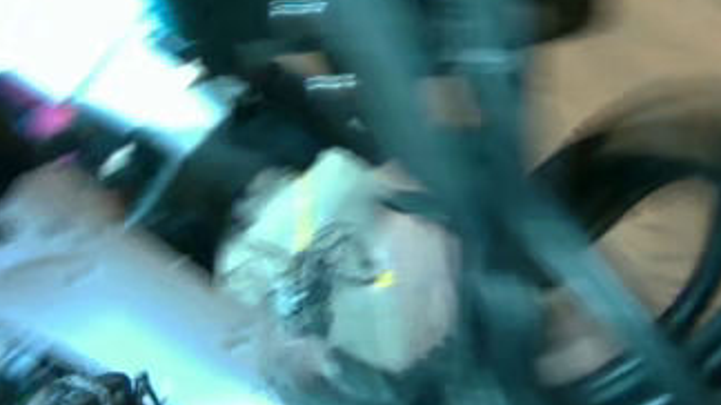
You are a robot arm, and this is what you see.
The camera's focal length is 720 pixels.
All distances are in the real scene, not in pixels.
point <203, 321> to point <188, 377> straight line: 3 centimetres
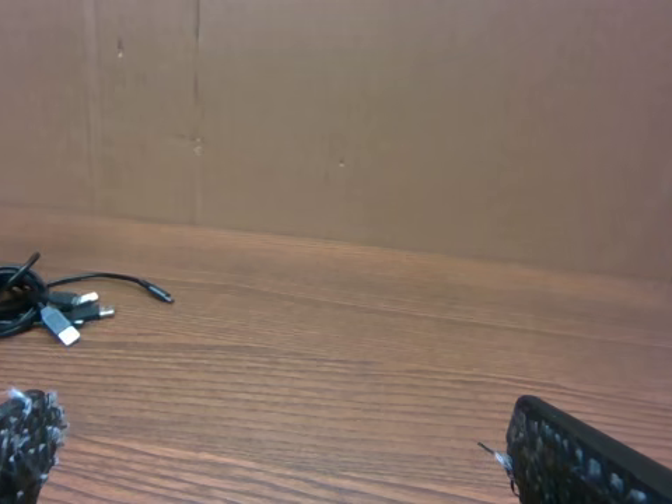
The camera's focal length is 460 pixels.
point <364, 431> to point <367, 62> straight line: 42 centimetres
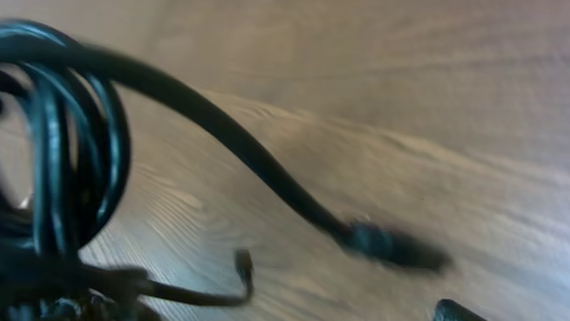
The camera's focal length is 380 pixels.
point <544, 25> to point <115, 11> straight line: 79 centimetres
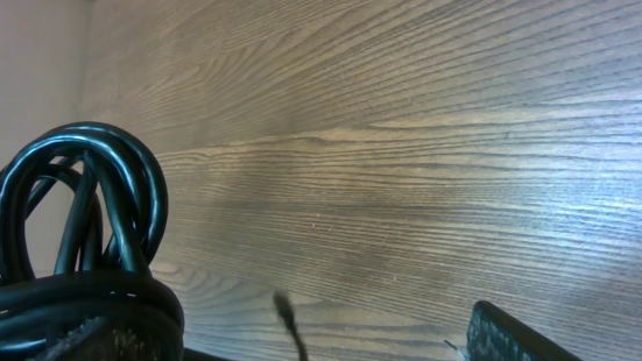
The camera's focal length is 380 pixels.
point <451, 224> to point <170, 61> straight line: 50 centimetres
